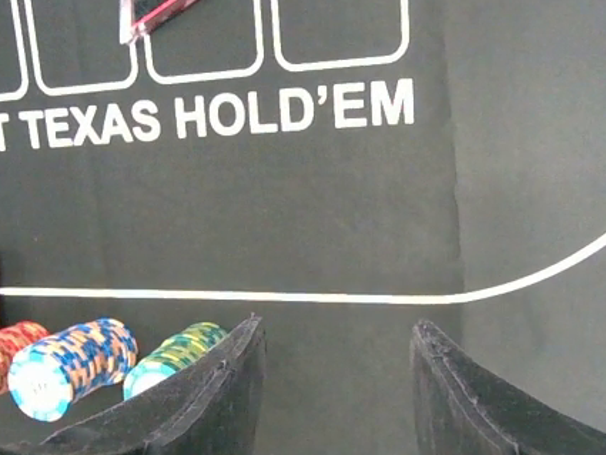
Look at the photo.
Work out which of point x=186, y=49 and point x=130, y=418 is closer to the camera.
Point x=130, y=418.
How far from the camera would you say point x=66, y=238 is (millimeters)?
369 mm.
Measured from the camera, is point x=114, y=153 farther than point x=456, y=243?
Yes.
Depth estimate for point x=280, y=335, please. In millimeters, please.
330 mm.
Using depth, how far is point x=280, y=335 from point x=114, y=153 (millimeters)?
149 mm.
